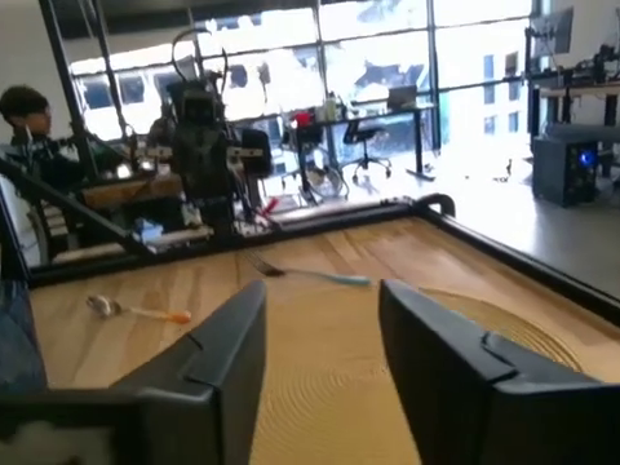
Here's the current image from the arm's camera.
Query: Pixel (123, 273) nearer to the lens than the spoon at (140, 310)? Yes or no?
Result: No.
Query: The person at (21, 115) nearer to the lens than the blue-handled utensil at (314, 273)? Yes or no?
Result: No.
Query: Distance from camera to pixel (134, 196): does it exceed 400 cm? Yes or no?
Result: No.
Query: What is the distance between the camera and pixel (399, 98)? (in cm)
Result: Somewhere near 428.7 cm.
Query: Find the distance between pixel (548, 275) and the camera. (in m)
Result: The depth is 0.495 m.
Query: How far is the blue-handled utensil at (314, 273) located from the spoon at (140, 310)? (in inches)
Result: Looks like 9.8 in.
